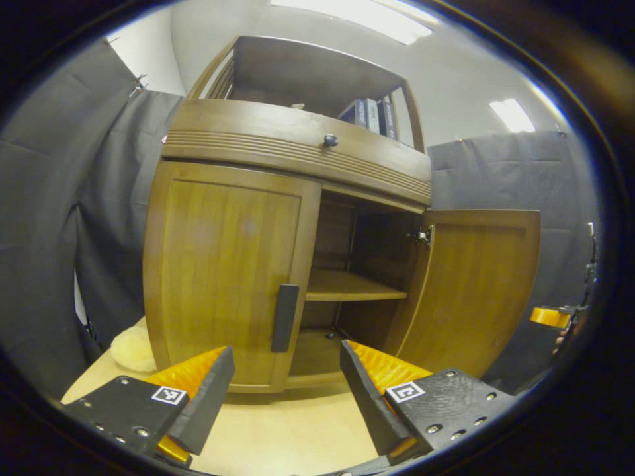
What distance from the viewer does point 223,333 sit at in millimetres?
261

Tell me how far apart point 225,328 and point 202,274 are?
103 millimetres

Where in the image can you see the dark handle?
[284,317]

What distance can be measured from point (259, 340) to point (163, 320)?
153 millimetres

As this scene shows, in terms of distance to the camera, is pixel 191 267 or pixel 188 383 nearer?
pixel 188 383

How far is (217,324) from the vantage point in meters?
0.257

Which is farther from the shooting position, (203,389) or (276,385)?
(276,385)

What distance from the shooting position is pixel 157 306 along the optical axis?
220 millimetres

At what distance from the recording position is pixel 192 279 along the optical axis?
23.6 cm

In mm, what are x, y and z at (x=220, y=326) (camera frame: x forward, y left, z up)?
(259, 136, -147)

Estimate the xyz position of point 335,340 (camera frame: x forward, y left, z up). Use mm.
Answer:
(556, -62, -338)

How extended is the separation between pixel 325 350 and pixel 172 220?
0.501 m

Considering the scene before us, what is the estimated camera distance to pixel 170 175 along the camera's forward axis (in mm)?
206

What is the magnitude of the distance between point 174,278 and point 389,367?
0.266m

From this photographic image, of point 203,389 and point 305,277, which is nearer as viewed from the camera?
point 203,389

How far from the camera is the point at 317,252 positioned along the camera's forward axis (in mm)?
611

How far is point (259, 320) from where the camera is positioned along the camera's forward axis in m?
0.278

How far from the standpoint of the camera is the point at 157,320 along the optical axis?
0.729ft
